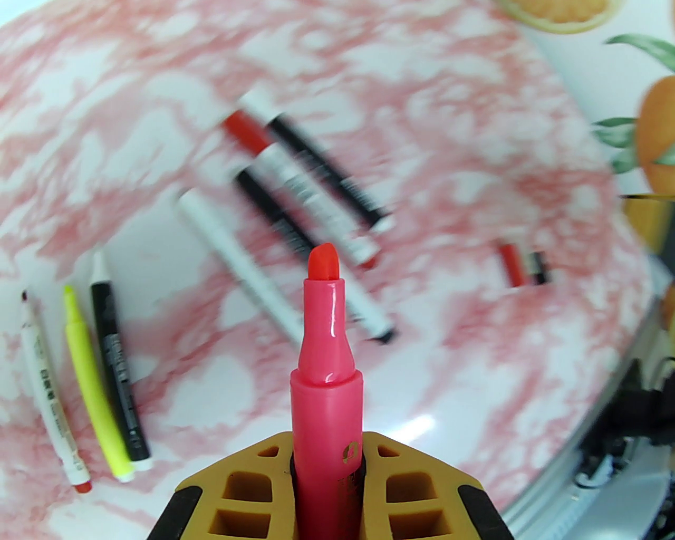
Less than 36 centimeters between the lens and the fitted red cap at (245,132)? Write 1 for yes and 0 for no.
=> 1
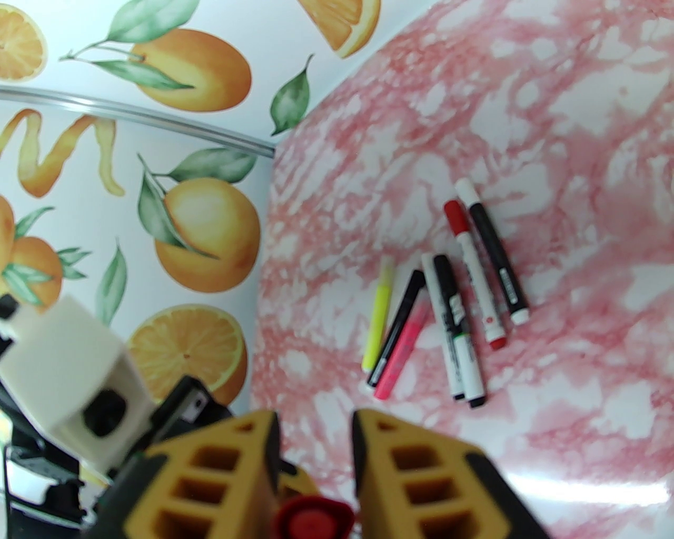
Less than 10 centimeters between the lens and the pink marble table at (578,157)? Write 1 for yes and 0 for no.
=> 0
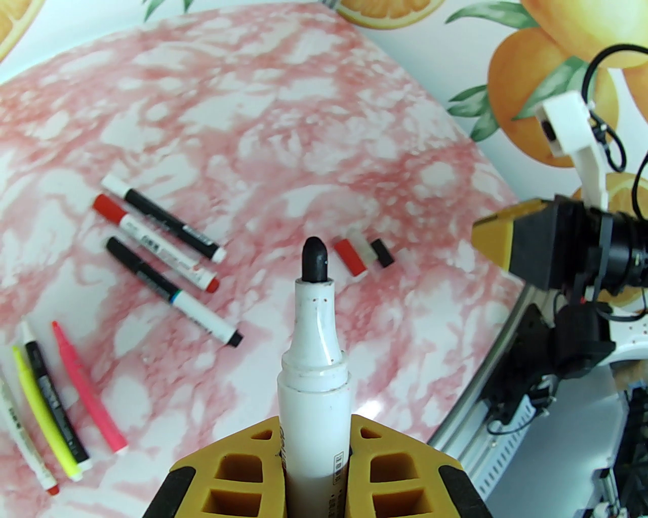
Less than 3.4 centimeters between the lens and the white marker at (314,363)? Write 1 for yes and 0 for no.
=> 0
